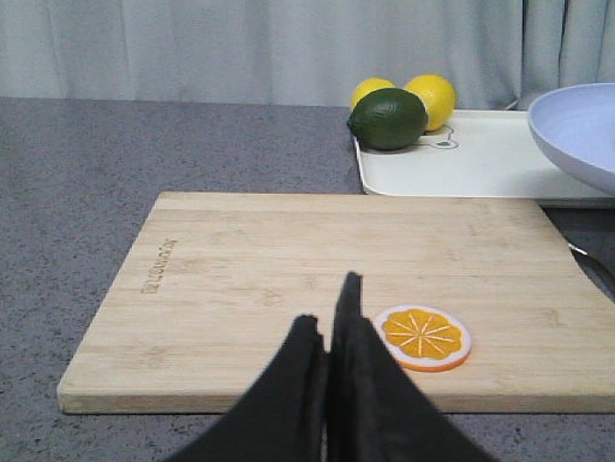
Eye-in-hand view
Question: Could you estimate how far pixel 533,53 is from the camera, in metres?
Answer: 0.772 m

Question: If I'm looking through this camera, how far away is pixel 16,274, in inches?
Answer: 17.1 in

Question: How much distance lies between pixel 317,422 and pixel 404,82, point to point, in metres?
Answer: 0.754 m

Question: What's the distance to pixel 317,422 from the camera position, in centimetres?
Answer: 9.5 cm

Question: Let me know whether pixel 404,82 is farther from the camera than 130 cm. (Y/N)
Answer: N

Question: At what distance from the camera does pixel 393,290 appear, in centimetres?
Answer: 38.9 cm

